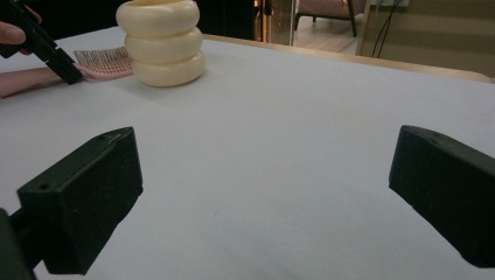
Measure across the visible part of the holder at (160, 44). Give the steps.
Actual size ≈ 9.9 cm
Opposite edges: (125, 47), (202, 36)
Size in the image = sqrt((202 - 125)^2 + (47 - 36)^2) = 78 px
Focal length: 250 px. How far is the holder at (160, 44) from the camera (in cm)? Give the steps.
Distance from the camera = focal length * actual size / size in the image = 250 * 9.9 / 78 = 31.7 cm
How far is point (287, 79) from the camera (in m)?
0.350
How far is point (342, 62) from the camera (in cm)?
39.7
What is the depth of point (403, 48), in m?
1.282
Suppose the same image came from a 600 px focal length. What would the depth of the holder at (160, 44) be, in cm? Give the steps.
Distance from the camera = focal length * actual size / size in the image = 600 * 9.9 / 78 = 76.2 cm
